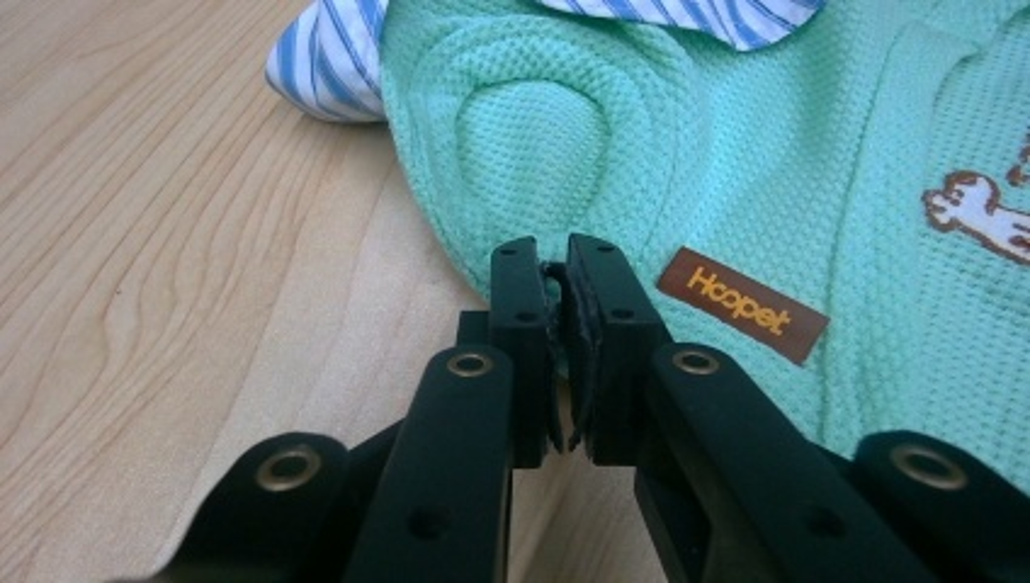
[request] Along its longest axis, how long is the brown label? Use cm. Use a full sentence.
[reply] From one end to the other, the brown label is roughly 2.8 cm.
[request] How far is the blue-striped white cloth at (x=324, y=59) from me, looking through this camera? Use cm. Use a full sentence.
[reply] The distance between the lens and the blue-striped white cloth at (x=324, y=59) is 12.4 cm.
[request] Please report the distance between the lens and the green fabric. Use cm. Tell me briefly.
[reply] The depth at the green fabric is 11.9 cm.
